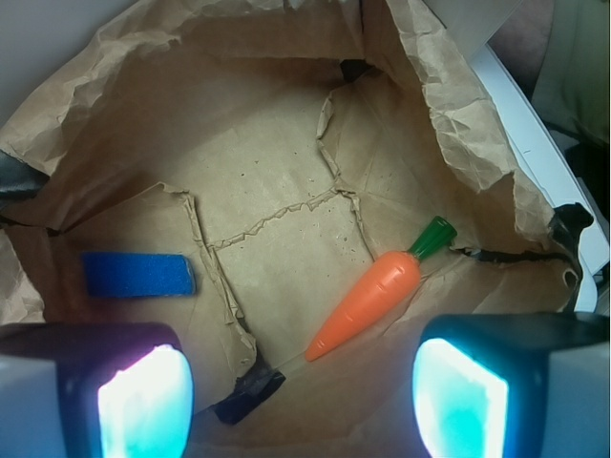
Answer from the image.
<question>Point to the carrot, then give the depth in centimetres. Don't guess: give "N/A" if it isn't shown.</question>
<answer>x=368, y=305, 20.2 cm</answer>
